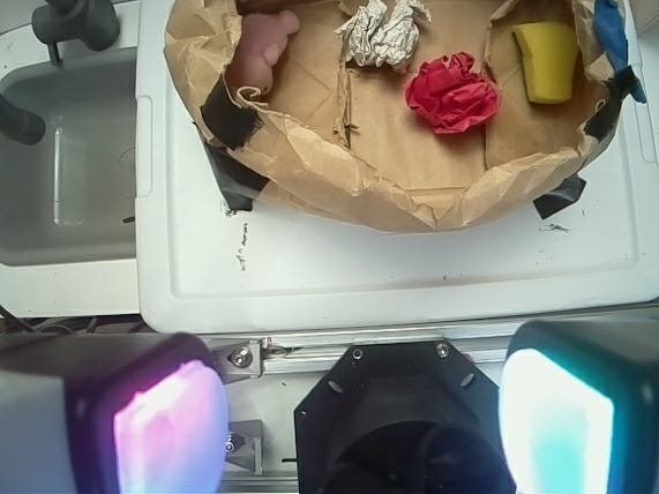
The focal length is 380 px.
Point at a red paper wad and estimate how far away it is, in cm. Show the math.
Position in the image: (452, 94)
Edges: (425, 63), (477, 125)
Size in the image = sqrt((477 - 425)^2 + (125 - 63)^2) = 81 px
Actual size ≈ 5.4 cm
Depth = focal length * actual size / size in the image = 380 * 5.4 / 81 = 25.3 cm
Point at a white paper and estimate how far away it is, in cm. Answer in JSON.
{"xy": [383, 31], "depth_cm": 25.6}
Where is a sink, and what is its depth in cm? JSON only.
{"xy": [69, 161], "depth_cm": 37.5}
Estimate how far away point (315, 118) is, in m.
0.288
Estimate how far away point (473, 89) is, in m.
0.242
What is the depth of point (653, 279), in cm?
27.7
